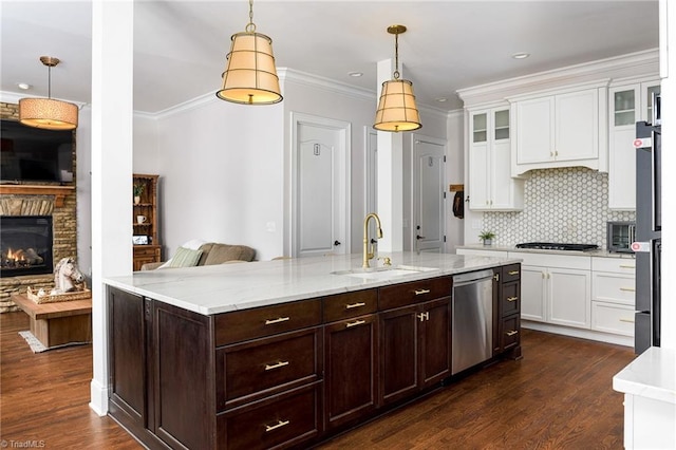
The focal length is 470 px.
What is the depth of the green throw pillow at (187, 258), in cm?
564.8
